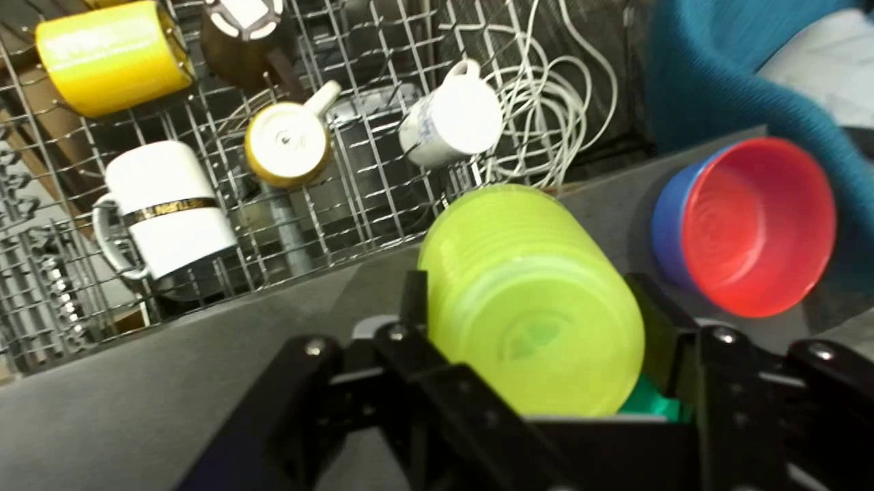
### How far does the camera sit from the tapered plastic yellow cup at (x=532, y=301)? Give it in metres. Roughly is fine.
0.14m or so.

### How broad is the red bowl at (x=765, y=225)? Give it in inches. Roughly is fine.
Roughly 5in.

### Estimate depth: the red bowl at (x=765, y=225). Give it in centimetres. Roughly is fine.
Its depth is about 38cm.

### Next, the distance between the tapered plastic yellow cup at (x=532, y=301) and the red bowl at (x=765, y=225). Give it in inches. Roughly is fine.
Roughly 13in.

